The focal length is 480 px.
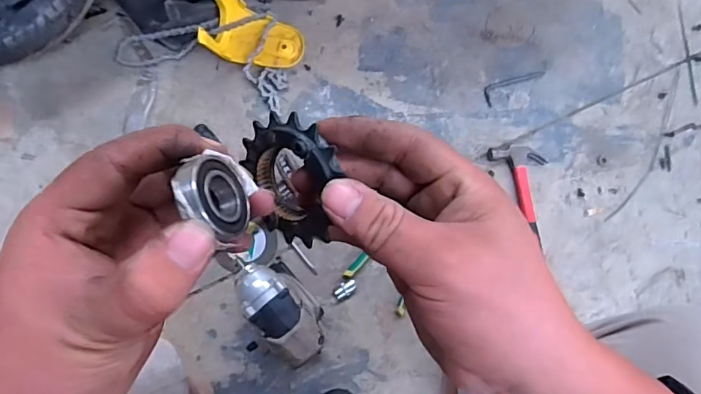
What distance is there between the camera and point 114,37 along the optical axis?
32.70 inches

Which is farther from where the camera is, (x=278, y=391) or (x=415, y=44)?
(x=415, y=44)

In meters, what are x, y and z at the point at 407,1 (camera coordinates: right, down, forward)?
(0.107, -0.359, 0.880)

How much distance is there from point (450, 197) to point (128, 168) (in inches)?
5.37

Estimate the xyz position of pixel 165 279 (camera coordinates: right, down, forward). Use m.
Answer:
(-0.065, 0.029, 0.172)

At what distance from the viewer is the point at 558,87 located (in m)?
0.87

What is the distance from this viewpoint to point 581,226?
2.737ft

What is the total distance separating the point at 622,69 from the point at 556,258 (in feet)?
1.28

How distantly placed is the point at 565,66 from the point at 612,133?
15.1 cm

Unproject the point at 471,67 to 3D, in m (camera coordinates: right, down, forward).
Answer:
(0.223, -0.238, 0.870)

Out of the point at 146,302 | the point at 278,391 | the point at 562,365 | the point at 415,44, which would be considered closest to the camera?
the point at 146,302

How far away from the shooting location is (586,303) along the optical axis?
2.655 ft

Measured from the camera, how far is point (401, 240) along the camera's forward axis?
0.20 metres

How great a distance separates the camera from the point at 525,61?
0.87m

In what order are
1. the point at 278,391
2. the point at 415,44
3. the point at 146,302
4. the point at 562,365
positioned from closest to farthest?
1. the point at 146,302
2. the point at 562,365
3. the point at 278,391
4. the point at 415,44

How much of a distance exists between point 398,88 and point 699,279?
2.103ft

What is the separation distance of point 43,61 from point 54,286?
814mm

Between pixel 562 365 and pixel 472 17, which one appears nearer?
pixel 562 365

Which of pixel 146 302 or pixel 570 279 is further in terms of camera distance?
pixel 570 279

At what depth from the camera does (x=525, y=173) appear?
0.82 m

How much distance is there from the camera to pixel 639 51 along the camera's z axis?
893mm

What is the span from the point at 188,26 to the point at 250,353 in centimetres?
55.5

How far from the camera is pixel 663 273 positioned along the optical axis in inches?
32.52
